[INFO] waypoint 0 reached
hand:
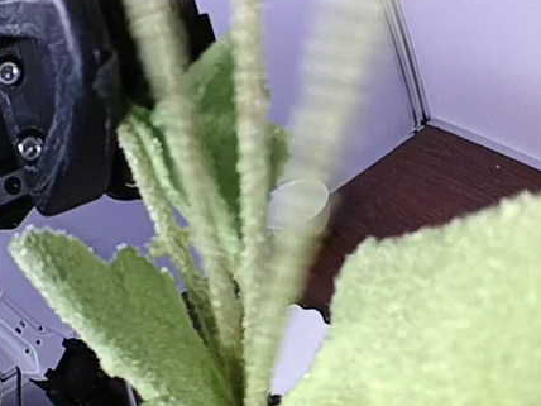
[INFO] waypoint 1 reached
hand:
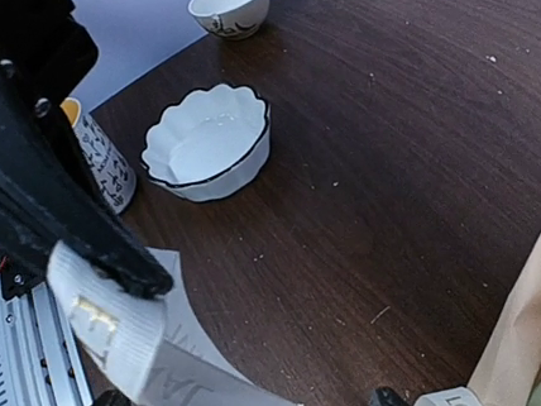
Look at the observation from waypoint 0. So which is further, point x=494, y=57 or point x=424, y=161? Point x=424, y=161 lies farther out.
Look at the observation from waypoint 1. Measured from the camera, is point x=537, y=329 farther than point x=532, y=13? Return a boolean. False
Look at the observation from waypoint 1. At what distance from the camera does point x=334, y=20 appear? I'd say 54 cm.
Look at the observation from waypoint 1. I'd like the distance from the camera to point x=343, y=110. It's about 44 cm away.
